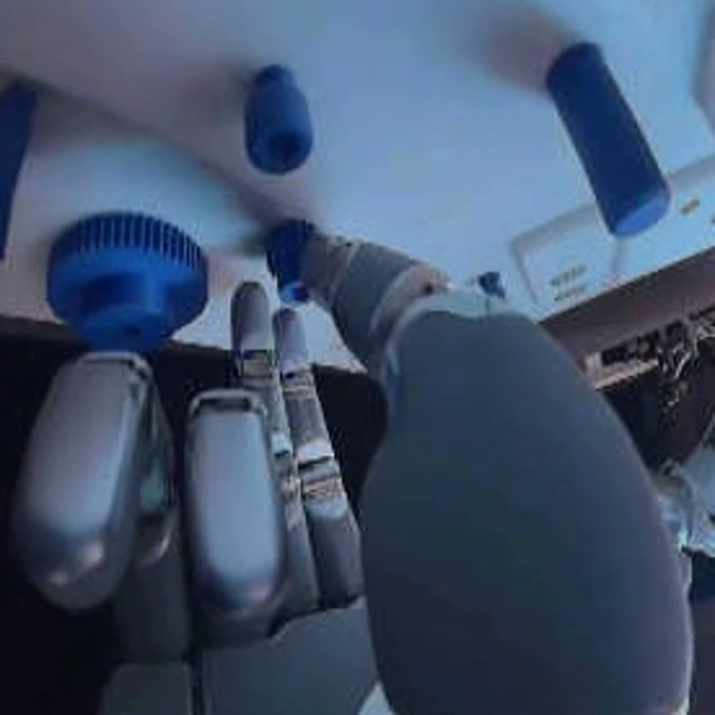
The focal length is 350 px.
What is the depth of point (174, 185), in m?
0.08
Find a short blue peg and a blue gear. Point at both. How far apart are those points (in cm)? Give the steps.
Short blue peg: pixel (278, 120), depth ≈ 5.4 cm
Blue gear: pixel (120, 275), depth ≈ 9.4 cm
Difference in the image plane ≈ 6.7 cm
Depth difference = 9.4 - 5.4 = 4.0 cm
Distance = √(difference in the image plane² + depth difference²) = √(6.7² + 4.0²) = 7.8 cm
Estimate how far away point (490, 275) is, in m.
0.19
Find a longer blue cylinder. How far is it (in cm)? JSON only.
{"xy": [607, 133], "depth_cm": 6.0}
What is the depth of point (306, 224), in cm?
11.4
